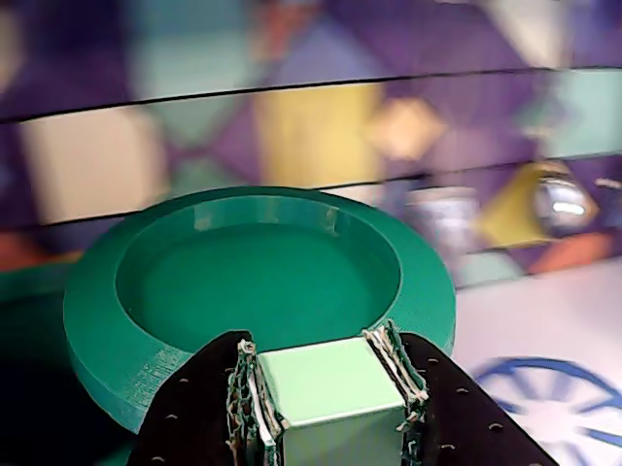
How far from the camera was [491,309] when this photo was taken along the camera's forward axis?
1.393 ft

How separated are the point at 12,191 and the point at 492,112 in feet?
0.904

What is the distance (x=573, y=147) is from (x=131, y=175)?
0.911 ft

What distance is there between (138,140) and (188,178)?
3.5cm

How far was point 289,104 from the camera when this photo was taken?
1.137 feet

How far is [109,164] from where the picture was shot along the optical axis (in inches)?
13.08

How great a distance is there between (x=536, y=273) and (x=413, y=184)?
0.438 ft

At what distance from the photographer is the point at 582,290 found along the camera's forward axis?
444 millimetres

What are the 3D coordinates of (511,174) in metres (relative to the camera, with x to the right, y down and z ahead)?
(0.115, -0.036, 0.407)

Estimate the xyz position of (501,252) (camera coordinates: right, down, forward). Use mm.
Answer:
(116, 16, 439)

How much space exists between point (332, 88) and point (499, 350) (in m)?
0.185

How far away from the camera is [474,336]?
1.305ft

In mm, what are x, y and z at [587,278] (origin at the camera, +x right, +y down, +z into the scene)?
(186, 35, 458)

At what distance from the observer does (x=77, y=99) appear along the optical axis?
1.021ft

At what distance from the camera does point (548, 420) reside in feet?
1.072

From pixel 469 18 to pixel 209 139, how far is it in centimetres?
15.8

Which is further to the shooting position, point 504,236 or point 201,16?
point 504,236

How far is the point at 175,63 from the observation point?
1.045 ft

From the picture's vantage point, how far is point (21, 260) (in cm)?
34.2
